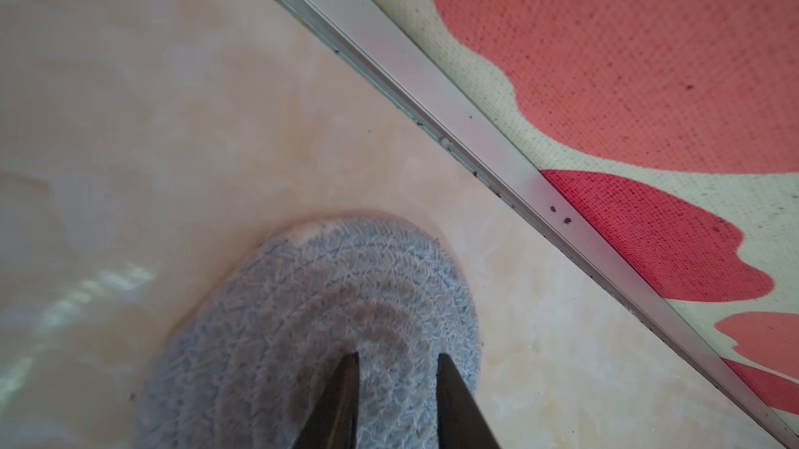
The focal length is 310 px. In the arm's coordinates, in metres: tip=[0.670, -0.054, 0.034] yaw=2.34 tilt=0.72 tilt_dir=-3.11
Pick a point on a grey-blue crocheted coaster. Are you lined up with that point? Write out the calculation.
Grey-blue crocheted coaster: at (343, 286)
Spot straight below the gripper: (378, 349)
Error right in the picture ≈ -0.012 m
Error up in the picture ≈ 0.022 m
Picture right, in the arm's axes = (cos(yaw), sin(yaw)) = (cos(2.34), sin(2.34)) = (-0.696, 0.718)
Picture up, in the arm's axes = (-sin(yaw), cos(yaw)) = (-0.718, -0.696)
Move = error right * picture right + error up * picture up = -0.012 * (-0.696, 0.718) + 0.022 * (-0.718, -0.696) = (-0.007, -0.024) m
Target = tip + move = (0.670, -0.054) + (-0.007, -0.024) = (0.663, -0.078) m
Distance to move = sqrt((-0.007)^2 + (-0.024)^2) = 0.025 m
Lined up (within 0.02 m)? 0.025 >= 0.02, so no
